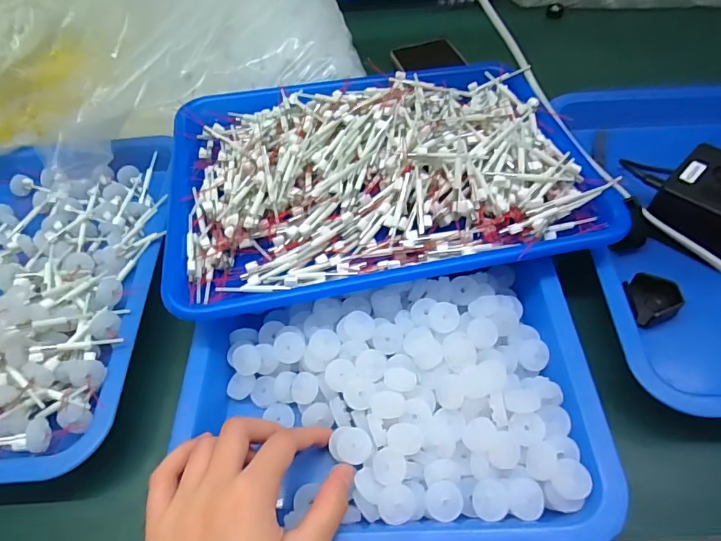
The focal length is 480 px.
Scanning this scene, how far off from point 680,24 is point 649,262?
45.0 cm

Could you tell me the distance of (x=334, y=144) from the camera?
15.41 inches

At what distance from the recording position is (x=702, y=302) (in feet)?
1.17

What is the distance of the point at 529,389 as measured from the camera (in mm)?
306

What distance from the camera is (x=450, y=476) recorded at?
0.28 m

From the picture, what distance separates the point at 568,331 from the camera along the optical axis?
0.32 metres

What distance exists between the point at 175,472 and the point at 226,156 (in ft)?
0.81

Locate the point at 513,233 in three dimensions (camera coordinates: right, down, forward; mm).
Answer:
(108, -26, 339)

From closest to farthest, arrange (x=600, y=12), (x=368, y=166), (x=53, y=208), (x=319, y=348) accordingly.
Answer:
(x=319, y=348), (x=368, y=166), (x=53, y=208), (x=600, y=12)

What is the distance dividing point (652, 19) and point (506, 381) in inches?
23.59

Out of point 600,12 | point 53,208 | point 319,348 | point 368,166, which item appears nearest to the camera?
point 319,348

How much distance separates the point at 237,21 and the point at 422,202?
0.30 m

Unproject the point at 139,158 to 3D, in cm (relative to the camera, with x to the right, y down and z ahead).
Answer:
(-21.6, -11.0, 47.1)

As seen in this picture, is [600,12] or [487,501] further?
[600,12]

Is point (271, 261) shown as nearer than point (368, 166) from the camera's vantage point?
Yes

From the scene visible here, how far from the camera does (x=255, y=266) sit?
13.70 inches

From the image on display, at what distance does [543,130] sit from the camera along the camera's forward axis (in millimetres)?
412

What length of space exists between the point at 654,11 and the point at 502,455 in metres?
0.64

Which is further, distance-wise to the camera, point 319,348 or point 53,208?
point 53,208

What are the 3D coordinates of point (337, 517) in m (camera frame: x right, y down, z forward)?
(-0.012, 0.133, 0.258)

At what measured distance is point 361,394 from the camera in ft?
1.01

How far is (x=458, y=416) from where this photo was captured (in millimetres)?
298

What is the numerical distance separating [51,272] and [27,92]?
22.0 centimetres
